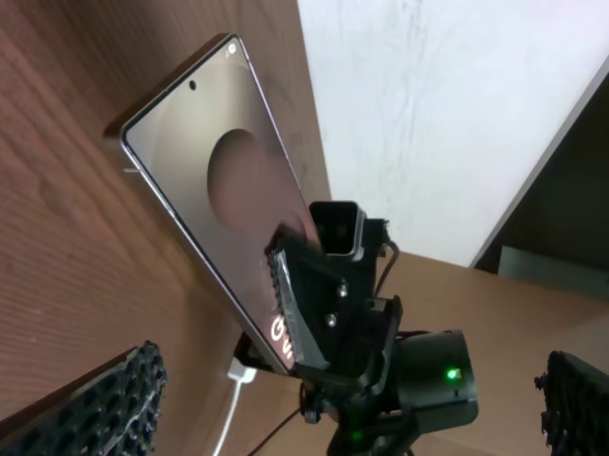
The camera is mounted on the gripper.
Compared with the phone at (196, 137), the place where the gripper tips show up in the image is lower.
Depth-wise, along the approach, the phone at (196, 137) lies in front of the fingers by 7.9 centimetres.
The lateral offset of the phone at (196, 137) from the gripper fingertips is 6.1 centimetres to the left.
